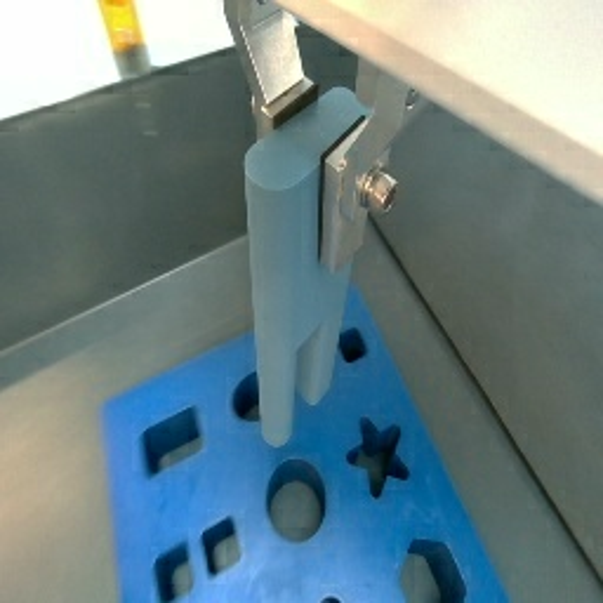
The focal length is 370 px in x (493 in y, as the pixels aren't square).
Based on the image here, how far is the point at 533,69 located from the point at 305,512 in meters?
0.285

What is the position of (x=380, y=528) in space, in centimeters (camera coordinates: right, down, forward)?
(5.9, 11.7, 25.1)

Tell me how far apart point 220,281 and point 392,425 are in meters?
0.214

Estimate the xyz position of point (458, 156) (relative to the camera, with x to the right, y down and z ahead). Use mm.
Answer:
(167, -111, 373)

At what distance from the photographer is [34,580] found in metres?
0.278

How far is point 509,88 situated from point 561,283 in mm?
307

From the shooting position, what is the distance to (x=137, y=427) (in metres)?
0.279

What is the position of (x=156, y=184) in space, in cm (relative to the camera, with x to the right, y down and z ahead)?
(-13.5, -8.5, 35.7)

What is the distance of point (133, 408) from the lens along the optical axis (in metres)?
0.286

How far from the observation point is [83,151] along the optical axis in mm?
316

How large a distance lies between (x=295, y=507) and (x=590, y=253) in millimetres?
284

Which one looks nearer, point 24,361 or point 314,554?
point 314,554

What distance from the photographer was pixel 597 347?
28.7 centimetres

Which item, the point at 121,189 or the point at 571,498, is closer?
the point at 571,498

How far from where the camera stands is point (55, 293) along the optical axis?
14.12 inches

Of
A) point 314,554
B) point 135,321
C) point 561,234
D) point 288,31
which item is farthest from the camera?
point 135,321

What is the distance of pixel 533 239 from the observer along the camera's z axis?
12.64 inches

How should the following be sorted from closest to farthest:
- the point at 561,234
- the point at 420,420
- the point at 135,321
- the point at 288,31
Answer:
1. the point at 288,31
2. the point at 420,420
3. the point at 561,234
4. the point at 135,321

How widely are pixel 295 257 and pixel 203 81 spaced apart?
0.846ft

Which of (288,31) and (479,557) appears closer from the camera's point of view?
(288,31)

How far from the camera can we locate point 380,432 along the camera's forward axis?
0.281m

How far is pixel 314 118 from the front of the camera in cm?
12.8

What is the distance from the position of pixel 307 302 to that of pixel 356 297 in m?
0.185
